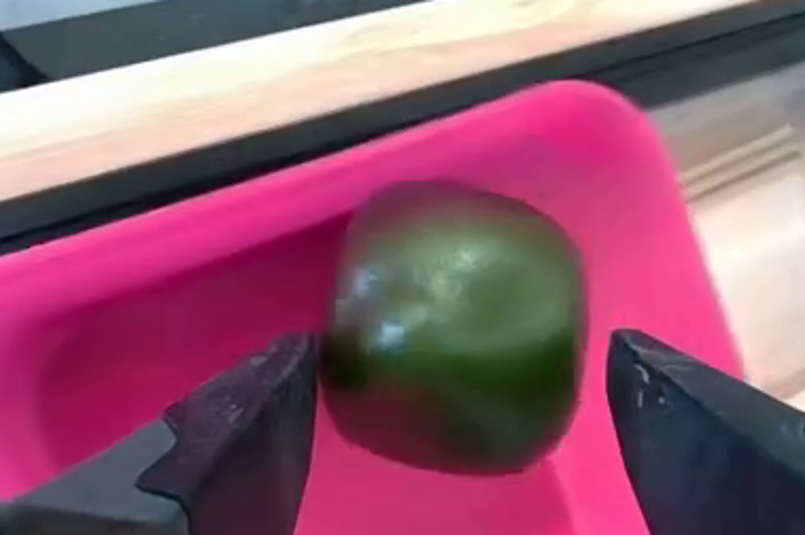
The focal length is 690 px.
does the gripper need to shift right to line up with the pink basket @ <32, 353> No.
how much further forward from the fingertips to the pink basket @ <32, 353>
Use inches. 1.0 inches.
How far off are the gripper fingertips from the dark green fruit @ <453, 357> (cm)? 1.0 centimetres.
